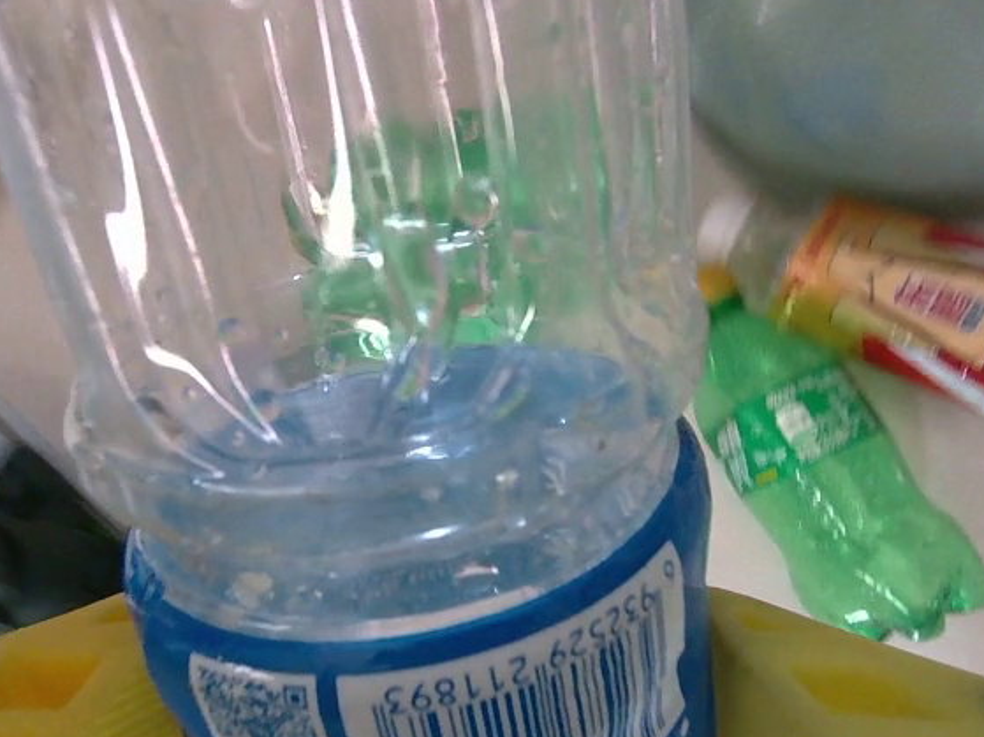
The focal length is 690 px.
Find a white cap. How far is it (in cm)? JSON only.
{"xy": [722, 224], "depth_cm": 29.5}
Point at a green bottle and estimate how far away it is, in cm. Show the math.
Pixel: (879, 563)
Endpoints: (750, 507), (875, 416)
Span in the image = √((875 − 750)² + (507 − 416)²) = 155 px
True span ≈ 5.6 cm
Depth = focal length × true span ÷ span in the image = 690 × 5.6 ÷ 155 = 24.9 cm
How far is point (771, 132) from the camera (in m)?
0.275
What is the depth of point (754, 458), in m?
0.261
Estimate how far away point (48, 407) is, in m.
0.458
